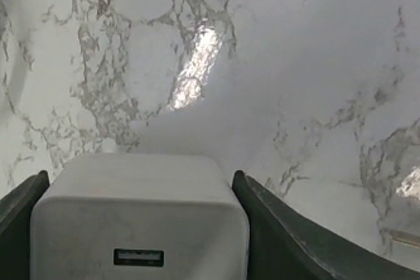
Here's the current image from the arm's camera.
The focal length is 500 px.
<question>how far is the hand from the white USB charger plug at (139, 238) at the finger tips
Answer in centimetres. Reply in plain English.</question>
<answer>Measured at the fingertips, my distance to the white USB charger plug at (139, 238) is 3.0 centimetres.</answer>
